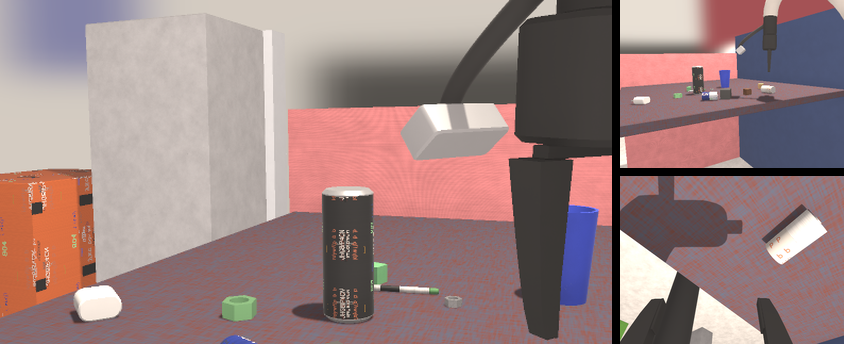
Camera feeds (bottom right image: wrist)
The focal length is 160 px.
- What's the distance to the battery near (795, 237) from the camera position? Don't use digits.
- Seven inches.
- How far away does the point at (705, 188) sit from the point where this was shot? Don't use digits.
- Seven inches.
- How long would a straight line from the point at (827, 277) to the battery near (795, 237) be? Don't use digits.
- Five inches.
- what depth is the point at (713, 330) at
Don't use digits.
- Seventy-four inches.
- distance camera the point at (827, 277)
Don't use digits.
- Ten inches.
